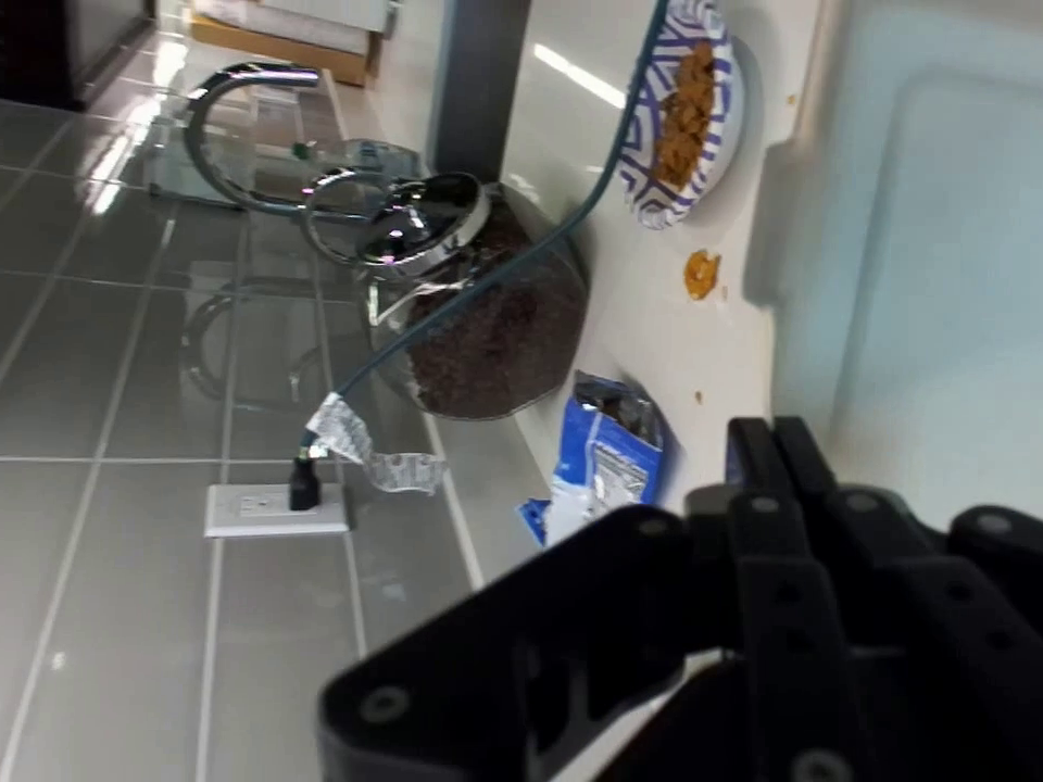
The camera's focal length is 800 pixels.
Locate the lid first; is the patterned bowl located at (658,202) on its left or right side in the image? right
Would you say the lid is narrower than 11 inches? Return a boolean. True
